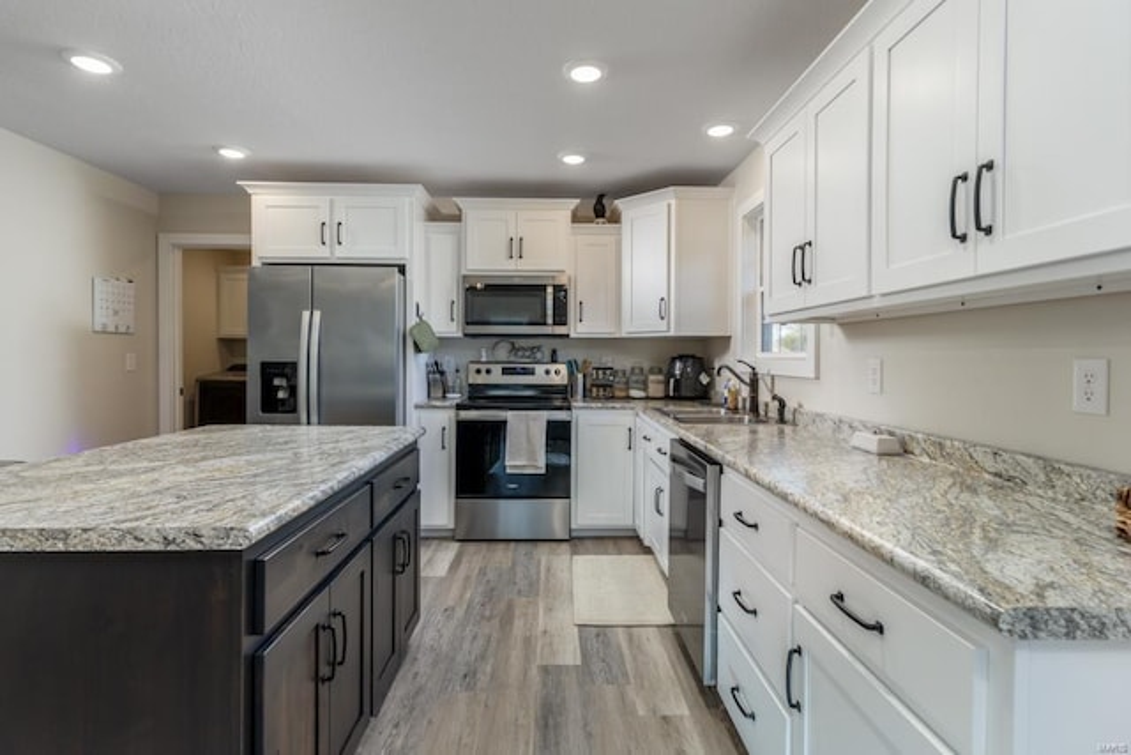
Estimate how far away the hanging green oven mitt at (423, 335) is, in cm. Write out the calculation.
Edges: (414, 321), (432, 352)
Physical span ≈ 23.6 cm
Span in the image = √((432 − 414)² + (352 − 321)²) = 36 px
Focal length ≈ 540 px
Distance from the camera = focal length × physical span ÷ span in the image = 540 × 23.6 ÷ 36 = 354.0 cm
